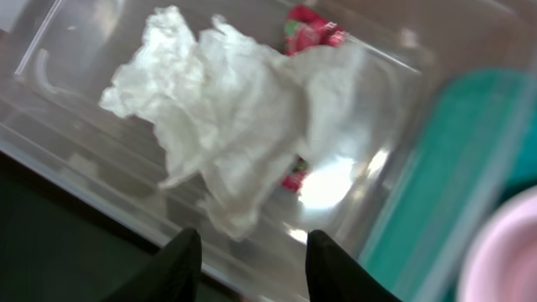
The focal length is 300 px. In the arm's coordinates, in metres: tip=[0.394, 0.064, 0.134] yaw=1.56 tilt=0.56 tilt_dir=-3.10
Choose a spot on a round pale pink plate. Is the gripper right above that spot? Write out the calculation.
Round pale pink plate: at (505, 272)
Going straight down, the gripper lands at: (258, 199)
Error right in the image ~ 0.178 m
Error up in the image ~ -0.049 m
Image right, in the arm's axes = (cos(yaw), sin(yaw)) = (cos(1.56), sin(1.56)) = (0.011, 1.000)
Image up, in the arm's axes = (-sin(yaw), cos(yaw)) = (-1.000, 0.011)
Move = error right * image right + error up * image up = 0.178 * (0.011, 1.000) + (-0.049) * (-1.000, 0.011) = (0.051, 0.177) m
Goal = tip + move = (0.394, 0.064) + (0.051, 0.177) = (0.445, 0.241) m
Distance to move = sqrt(0.051**2 + 0.177**2) = 0.184 m
Lined up (within 0.02 m)? 0.184 >= 0.02, so no
